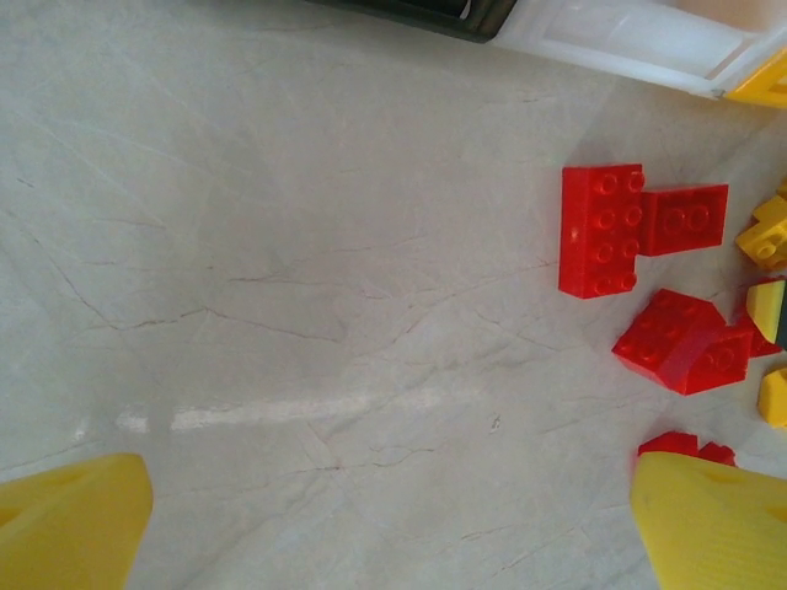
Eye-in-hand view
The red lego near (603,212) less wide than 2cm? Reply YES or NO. NO
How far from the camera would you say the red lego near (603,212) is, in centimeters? roughly 22.3cm
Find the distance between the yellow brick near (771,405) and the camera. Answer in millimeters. roughly 323mm
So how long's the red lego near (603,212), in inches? roughly 2.4in
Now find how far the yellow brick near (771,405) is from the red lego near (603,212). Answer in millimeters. roughly 220mm
